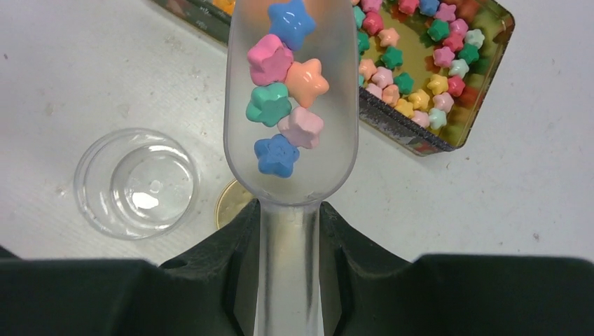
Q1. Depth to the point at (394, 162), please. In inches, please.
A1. 12.9 inches

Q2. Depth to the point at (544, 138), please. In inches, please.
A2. 14.9 inches

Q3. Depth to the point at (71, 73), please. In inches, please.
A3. 10.5 inches

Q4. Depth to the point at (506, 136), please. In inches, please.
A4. 14.4 inches

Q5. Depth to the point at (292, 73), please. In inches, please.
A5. 5.5 inches

